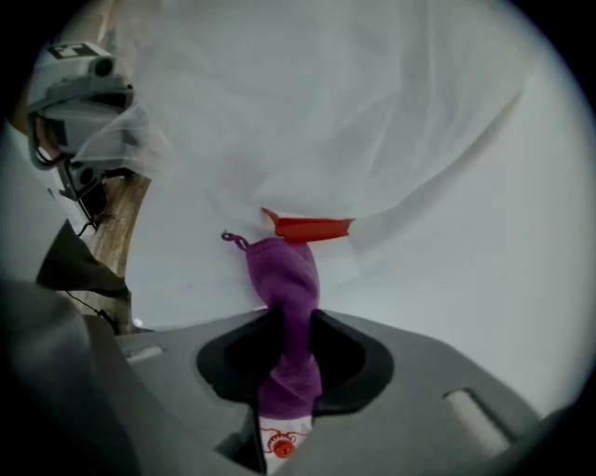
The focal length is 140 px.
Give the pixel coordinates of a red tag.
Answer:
[312, 227]

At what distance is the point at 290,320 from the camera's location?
9.0 centimetres

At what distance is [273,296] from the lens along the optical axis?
98mm

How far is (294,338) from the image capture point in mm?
88

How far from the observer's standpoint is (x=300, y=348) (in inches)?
3.46

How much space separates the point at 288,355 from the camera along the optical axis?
88mm

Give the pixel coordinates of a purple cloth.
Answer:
(284, 274)

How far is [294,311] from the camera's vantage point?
0.090 meters

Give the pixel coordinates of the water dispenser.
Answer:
(447, 278)

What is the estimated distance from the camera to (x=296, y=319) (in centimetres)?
9.0
